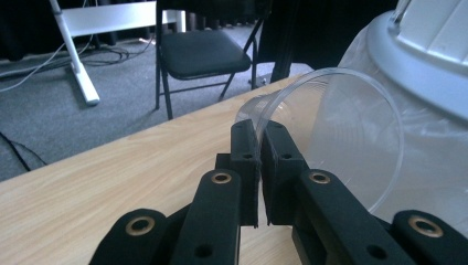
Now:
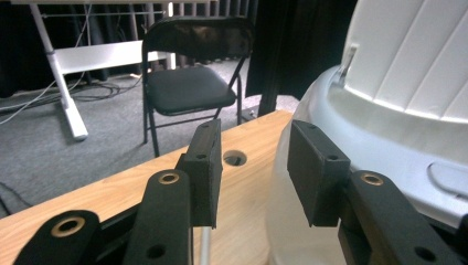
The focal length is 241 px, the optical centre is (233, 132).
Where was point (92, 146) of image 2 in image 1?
[104, 111]
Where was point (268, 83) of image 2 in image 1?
[282, 50]
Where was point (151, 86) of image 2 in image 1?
[165, 48]
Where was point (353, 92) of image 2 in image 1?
[405, 41]
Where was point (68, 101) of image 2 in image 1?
[79, 65]
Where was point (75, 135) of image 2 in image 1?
[88, 99]
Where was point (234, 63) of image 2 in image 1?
[246, 29]
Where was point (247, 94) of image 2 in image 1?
[260, 61]
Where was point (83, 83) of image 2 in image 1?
[92, 47]
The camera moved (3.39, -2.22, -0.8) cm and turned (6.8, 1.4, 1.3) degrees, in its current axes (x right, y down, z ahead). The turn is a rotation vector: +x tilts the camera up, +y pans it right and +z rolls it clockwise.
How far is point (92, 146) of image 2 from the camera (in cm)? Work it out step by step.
Same point in image 1: (104, 111)
Lens distortion: small
With the camera's turn undone = (104, 111) rotated by (-6.8, -1.4, -1.3) degrees = (97, 143)
Parallax in x = 97 − 92 = 5 px, too small to triangulate
Depth ≈ 132.9 cm
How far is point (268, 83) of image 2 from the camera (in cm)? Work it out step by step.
Same point in image 1: (282, 50)
Lens distortion: small
With the camera's turn undone = (282, 50) rotated by (-6.8, -1.4, -1.3) degrees = (273, 80)
Parallax in x = 273 − 268 = 5 px, too small to triangulate
Depth ≈ 152.0 cm
